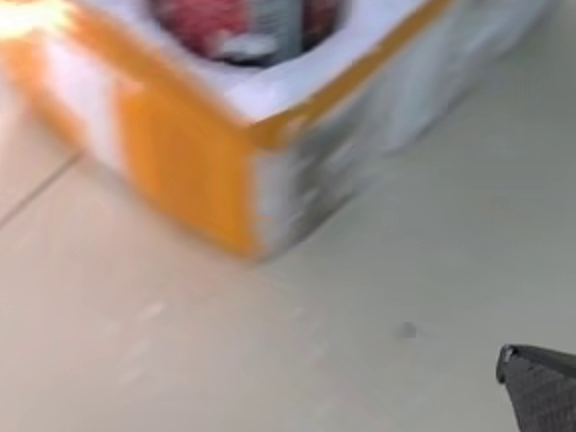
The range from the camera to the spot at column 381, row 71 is 271 millimetres.
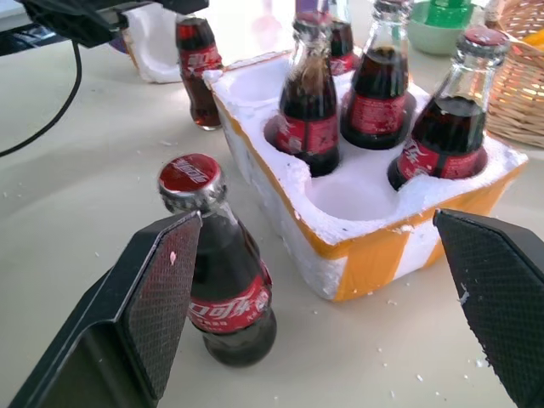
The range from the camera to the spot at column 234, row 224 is 167 millimetres.
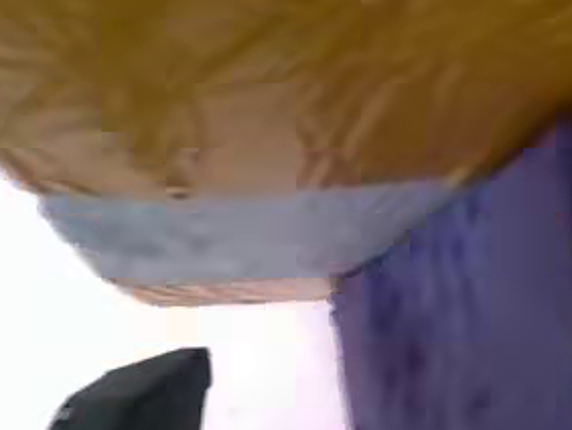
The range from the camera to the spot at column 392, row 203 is 75 millimetres.
